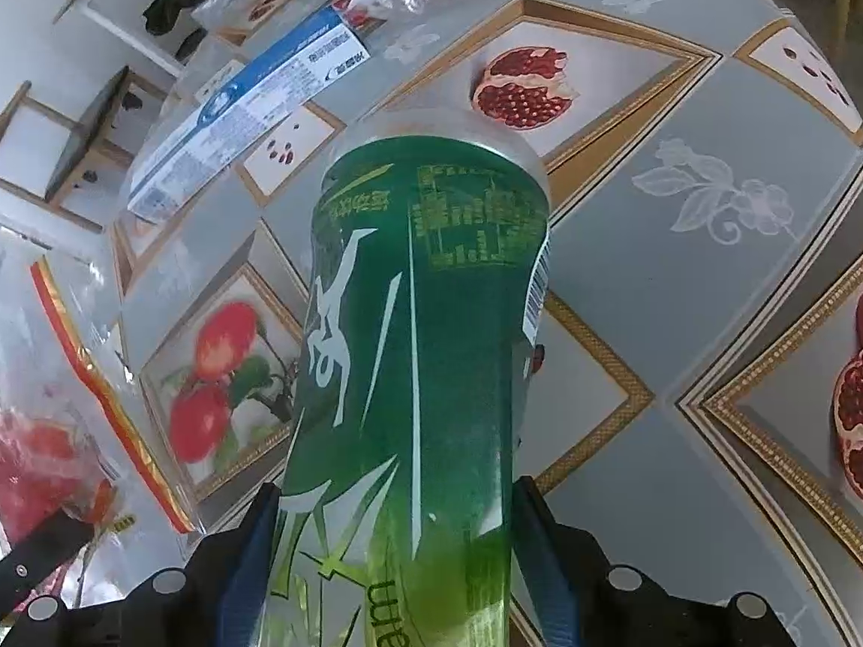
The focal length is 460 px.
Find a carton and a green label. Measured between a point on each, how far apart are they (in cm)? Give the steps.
Carton: pixel (250, 108), depth ≈ 25.0 cm
Green label: pixel (422, 363), depth ≈ 9.4 cm
Offset in the image plane ≈ 19.6 cm
Depth offset = 25.0 − 9.4 = 15.6 cm
Straight-line distance = √(offset in the image plane² + depth offset²) = √(19.6² + 15.6²) = 25.1 cm
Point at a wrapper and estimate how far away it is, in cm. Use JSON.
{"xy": [40, 438], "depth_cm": 13.2}
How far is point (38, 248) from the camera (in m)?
1.334
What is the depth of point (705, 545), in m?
0.100
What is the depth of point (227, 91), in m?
0.256
